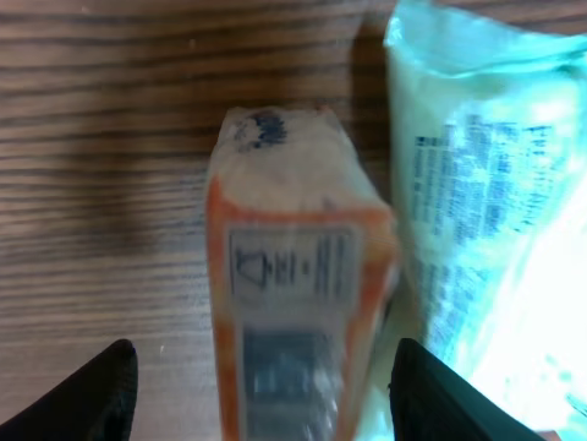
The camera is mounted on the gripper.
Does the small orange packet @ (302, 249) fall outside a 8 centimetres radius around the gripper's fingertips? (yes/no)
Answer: no
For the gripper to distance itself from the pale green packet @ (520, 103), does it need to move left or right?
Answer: left
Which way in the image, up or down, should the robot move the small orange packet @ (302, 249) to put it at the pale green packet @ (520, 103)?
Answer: up
